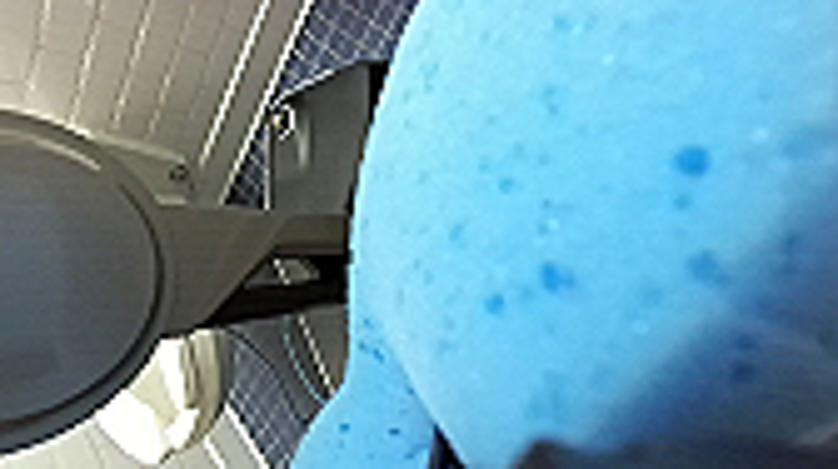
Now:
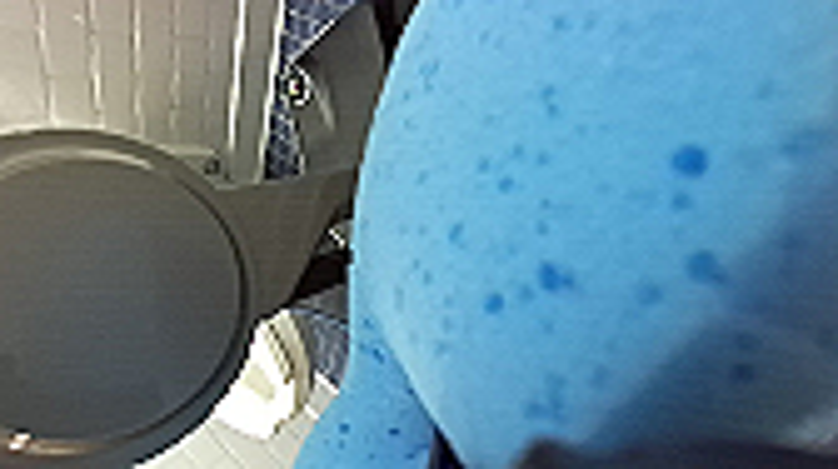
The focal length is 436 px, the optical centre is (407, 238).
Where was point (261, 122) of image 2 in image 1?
[242, 142]
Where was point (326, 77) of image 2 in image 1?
[311, 120]
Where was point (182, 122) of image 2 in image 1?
[161, 125]
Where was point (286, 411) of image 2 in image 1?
[182, 439]
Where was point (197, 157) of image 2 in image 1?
[166, 160]
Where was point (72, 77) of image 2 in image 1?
[63, 54]
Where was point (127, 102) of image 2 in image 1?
[112, 92]
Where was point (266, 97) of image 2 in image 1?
[253, 119]
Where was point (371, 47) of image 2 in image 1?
[359, 103]
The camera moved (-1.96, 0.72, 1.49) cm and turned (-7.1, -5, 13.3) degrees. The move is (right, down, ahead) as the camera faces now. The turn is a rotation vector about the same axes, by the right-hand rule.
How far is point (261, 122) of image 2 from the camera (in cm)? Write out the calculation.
In image 1: (242, 142)
Lens distortion: small
With the camera's turn undone = (242, 142) rotated by (7.1, 5, -13.3) degrees = (256, 125)
Parallax in x = 256 - 261 = -5 px, too small to triangulate
Estimated depth ≈ 113.0 cm
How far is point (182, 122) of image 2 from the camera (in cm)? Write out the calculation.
In image 1: (161, 125)
Lens distortion: small
With the camera's turn undone = (161, 125) rotated by (7.1, 5, -13.3) degrees = (177, 128)
Parallax in y = 128 - 122 = 6 px, too small to triangulate
Estimated depth ≈ 99.3 cm
